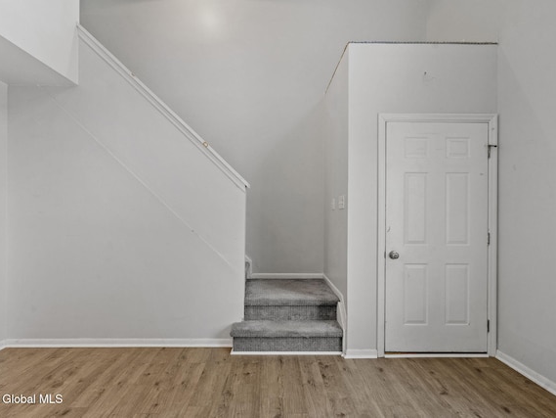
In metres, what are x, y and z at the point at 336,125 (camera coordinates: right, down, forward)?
(0.59, -0.84, 3.98)

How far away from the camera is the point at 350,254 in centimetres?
338

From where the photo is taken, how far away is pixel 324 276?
483 cm

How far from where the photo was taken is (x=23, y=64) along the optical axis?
3.06 metres

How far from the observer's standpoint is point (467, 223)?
3.40 metres

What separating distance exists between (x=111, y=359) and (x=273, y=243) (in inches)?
89.3

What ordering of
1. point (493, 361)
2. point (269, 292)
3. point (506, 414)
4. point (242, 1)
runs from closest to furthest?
1. point (506, 414)
2. point (493, 361)
3. point (269, 292)
4. point (242, 1)

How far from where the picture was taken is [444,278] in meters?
3.39

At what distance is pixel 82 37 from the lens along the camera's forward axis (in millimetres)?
3563

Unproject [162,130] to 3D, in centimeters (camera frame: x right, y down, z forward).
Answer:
(-108, -73, 366)

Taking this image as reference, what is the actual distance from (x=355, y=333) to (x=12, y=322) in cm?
312

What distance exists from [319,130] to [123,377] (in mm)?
3455

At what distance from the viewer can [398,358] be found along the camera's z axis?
332cm

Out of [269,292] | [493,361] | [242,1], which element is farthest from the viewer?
[242,1]

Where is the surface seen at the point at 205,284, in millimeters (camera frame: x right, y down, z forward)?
(-676, 703, 3664)

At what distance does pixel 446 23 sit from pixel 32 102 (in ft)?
14.4

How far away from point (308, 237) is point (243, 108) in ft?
5.96

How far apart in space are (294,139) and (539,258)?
9.71ft

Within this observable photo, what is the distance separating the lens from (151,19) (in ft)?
16.1

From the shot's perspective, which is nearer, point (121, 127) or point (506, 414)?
point (506, 414)

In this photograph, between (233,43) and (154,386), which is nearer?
(154,386)

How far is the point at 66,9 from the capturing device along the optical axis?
338cm

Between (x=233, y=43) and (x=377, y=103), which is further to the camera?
(x=233, y=43)
